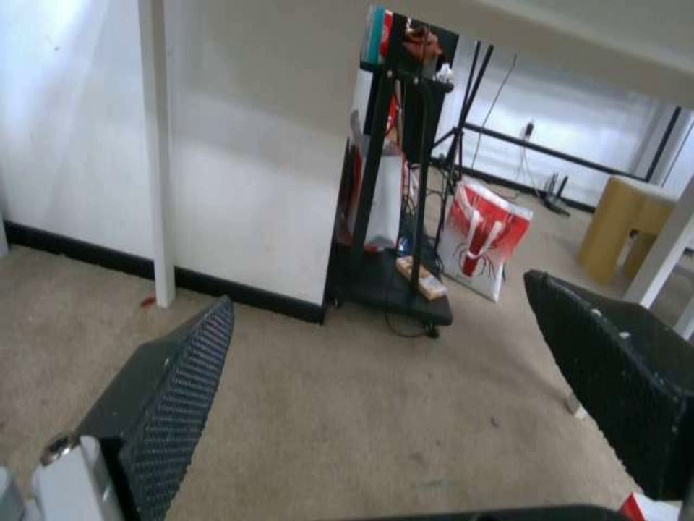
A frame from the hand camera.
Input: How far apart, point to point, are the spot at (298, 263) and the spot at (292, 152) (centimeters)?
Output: 22.9 cm
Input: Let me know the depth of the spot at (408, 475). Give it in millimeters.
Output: 739 mm
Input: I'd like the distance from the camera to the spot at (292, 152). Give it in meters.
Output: 0.859 m
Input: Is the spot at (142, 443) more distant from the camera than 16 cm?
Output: No
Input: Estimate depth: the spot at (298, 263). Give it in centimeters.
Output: 96.6 cm
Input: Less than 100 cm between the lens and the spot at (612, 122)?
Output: No
